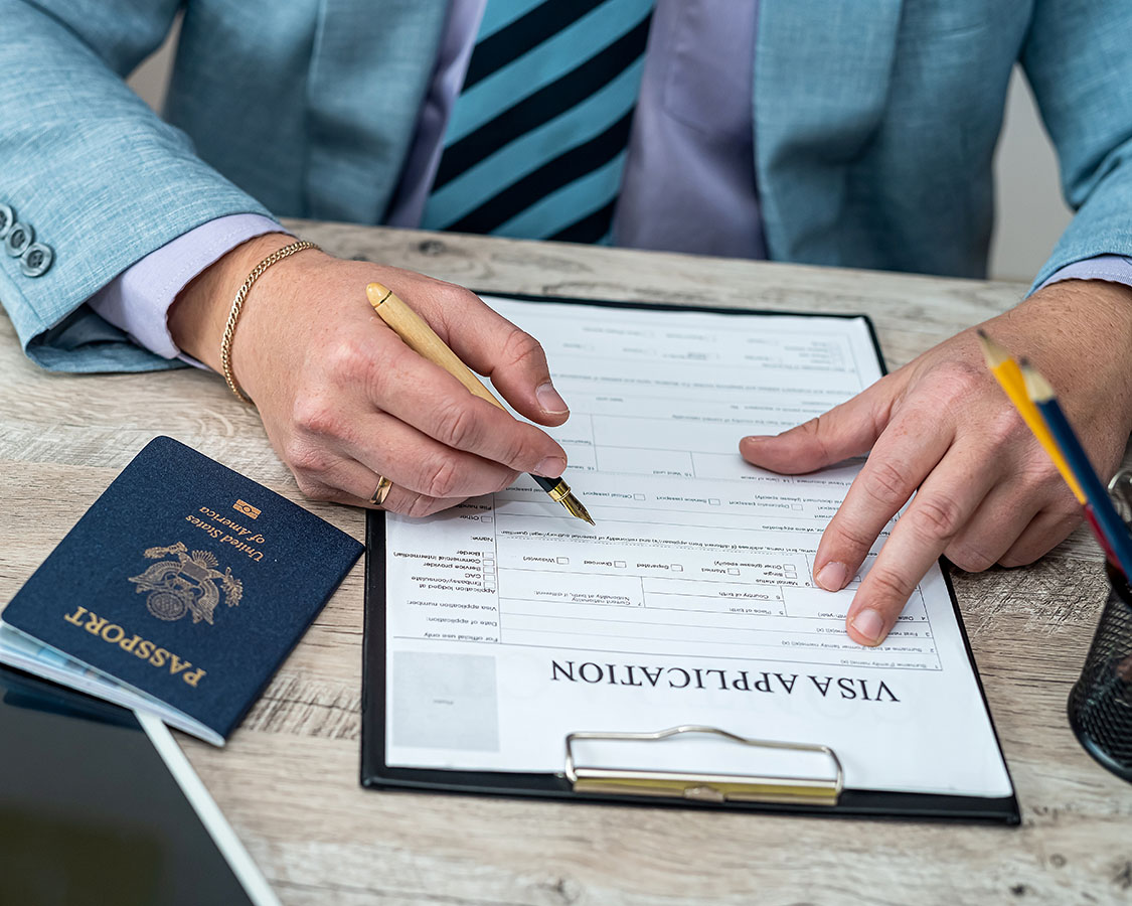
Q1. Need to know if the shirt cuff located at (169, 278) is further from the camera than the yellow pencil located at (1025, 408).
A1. yes

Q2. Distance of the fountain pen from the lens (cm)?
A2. 60.4 cm from the camera.

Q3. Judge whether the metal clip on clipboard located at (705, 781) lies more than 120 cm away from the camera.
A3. no

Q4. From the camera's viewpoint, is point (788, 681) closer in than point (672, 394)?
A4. yes

